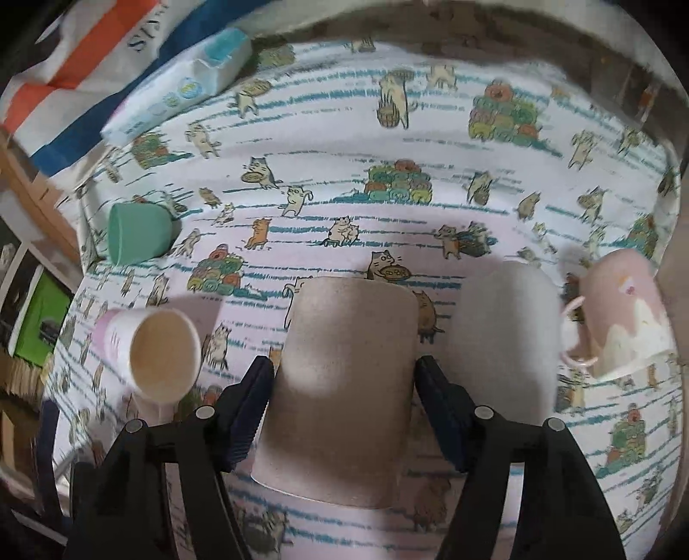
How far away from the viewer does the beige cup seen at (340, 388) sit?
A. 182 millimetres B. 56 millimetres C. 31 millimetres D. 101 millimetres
D
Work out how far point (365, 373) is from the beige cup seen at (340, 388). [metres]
0.012 metres
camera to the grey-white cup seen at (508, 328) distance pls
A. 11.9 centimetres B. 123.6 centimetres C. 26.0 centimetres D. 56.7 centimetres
A
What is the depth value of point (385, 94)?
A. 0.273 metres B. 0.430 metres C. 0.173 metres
C
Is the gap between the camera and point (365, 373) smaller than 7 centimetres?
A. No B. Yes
A
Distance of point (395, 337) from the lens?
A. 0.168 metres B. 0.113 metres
B
